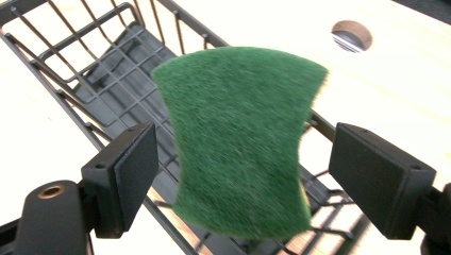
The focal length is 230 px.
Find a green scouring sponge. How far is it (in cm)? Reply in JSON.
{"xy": [238, 90], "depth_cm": 10.1}
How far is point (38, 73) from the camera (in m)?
0.123
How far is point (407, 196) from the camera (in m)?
0.064
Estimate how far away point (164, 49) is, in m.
0.215
